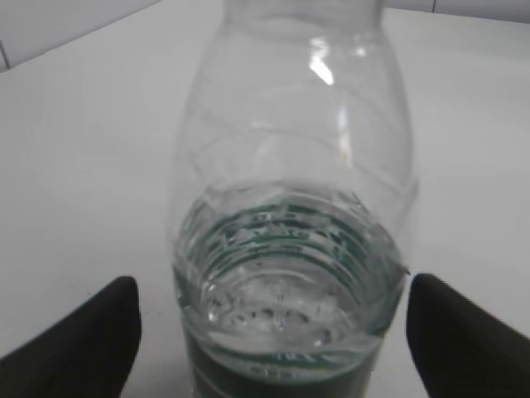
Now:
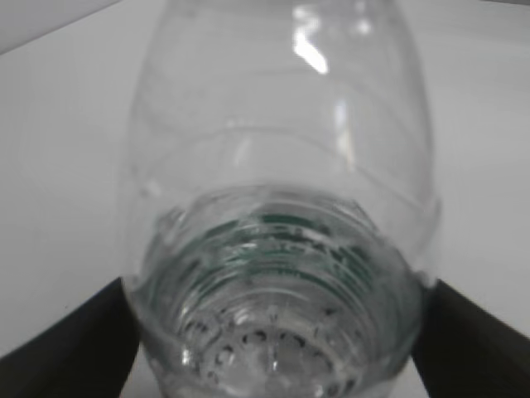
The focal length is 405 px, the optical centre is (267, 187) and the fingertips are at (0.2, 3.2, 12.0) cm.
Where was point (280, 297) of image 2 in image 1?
[287, 279]
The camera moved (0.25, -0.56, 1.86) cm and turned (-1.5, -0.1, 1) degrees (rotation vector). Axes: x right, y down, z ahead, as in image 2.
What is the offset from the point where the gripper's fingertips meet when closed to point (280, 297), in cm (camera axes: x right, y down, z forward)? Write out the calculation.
Match in image 1: (287, 279)
Lens distortion: small
Without the rotation = (287, 279) rotated by (1.5, 0.1, -1) degrees = (289, 268)
Disparity in y = 268 - 297 = -29 px
Pixels from centre = 268 - 187 = 81 px
Depth = (focal length · move down - pixels from centre · move ahead) / disparity = (405 · (-0.56) - 81 · 1.86) / (-29) = (-226.8 - 150.66) / (-29) = -377.46 / (-29) = 13.0 cm
Right of the camera = (x - centre x) · depth / focal length = (280 - 267) · 13.0 / 405 = 0.4 cm
Down from the camera = (y - centre y) · depth / focal length = (297 - 187) · 13.0 / 405 = 3.5 cm
From the fingertips = (right, down, depth) - fingertips = (0.4, 3.5, 13.0) - (0.2, 3.2, 12.0) = (0.2, 0.3, 1.0) cm
Would the fingertips close on that exact spot? maybe
